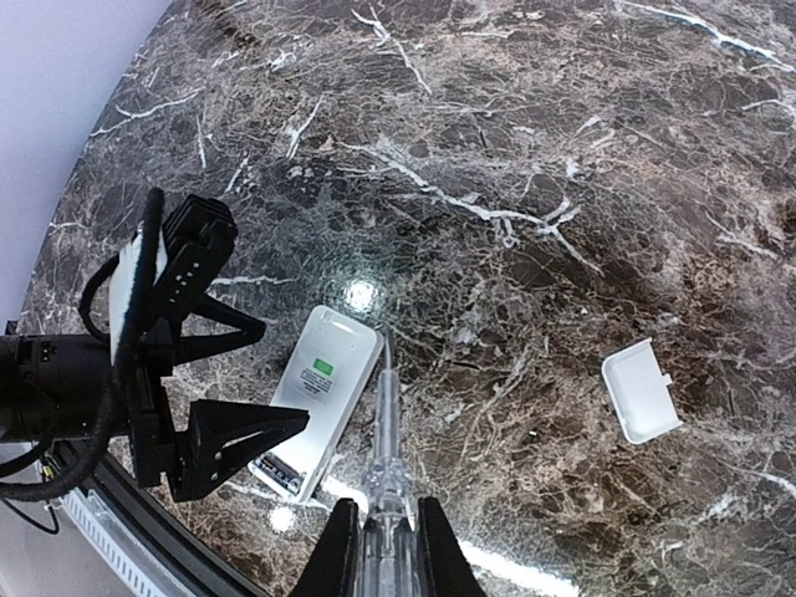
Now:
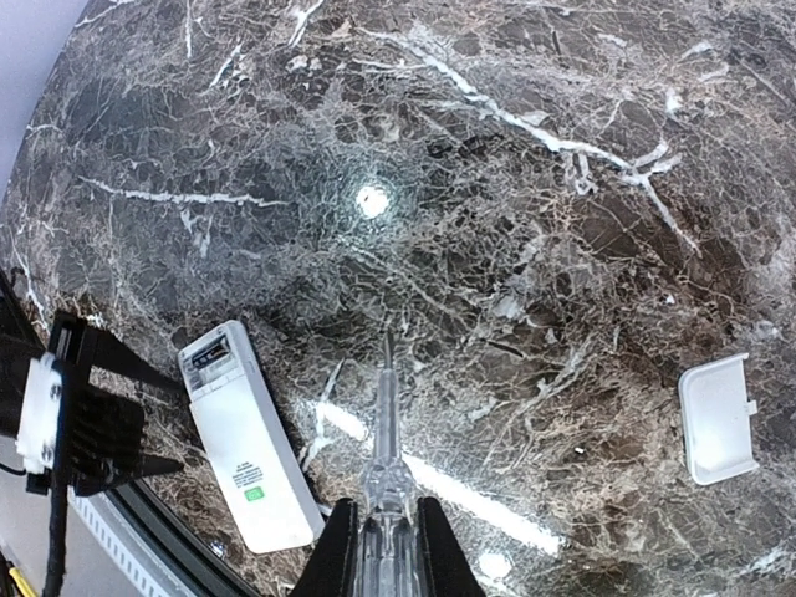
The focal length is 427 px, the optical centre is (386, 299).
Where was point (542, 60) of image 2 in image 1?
[473, 154]
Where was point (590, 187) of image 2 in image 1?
[514, 241]
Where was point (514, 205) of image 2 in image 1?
[461, 263]
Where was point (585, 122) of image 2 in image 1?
[507, 195]
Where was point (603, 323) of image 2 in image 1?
[535, 336]
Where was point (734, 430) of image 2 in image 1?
[655, 399]
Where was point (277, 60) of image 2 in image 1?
[279, 170]
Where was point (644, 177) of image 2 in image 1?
[554, 227]
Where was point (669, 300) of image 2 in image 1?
[583, 311]
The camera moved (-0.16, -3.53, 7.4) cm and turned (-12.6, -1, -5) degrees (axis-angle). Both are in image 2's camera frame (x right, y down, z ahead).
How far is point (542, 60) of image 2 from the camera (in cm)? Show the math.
Same point in image 1: (473, 154)
Lens distortion: too large to triangulate
Estimated depth ~ 19.0 cm
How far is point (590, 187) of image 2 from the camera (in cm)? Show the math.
Same point in image 1: (514, 241)
Lens distortion: too large to triangulate
Estimated depth ~ 18.1 cm
